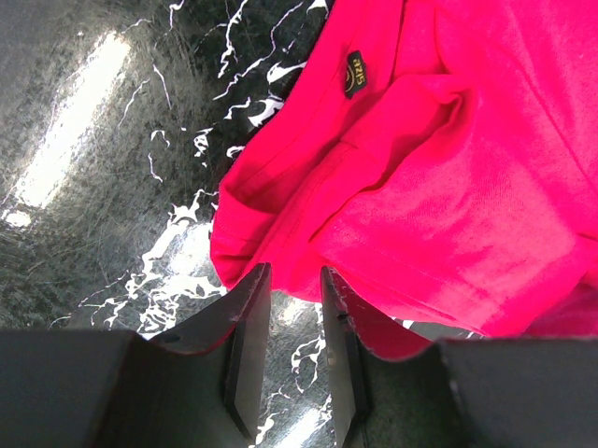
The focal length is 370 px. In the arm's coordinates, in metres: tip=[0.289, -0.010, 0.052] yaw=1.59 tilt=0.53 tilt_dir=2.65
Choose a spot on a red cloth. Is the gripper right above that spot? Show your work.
Red cloth: pixel (441, 186)
Spot straight below the gripper: (284, 254)
Gap right in the image ≈ 0.076 m
Gap up in the image ≈ 0.028 m
Image right, in the arm's axes = (cos(yaw), sin(yaw)) = (cos(1.59), sin(1.59)) = (-0.019, 1.000)
Image up, in the arm's axes = (-sin(yaw), cos(yaw)) = (-1.000, -0.019)
Move = gap right × image right + gap up × image up = 0.076 × (-0.019, 1.000) + 0.028 × (-1.000, -0.019) = (-0.029, 0.075) m
Goal = tip + move = (0.289, -0.010) + (-0.029, 0.075) = (0.260, 0.065) m
Length of the move = √((-0.029)² + 0.075²) = 0.080 m
Lined up (within 0.02 m)? 0.080 ≥ 0.02, so no
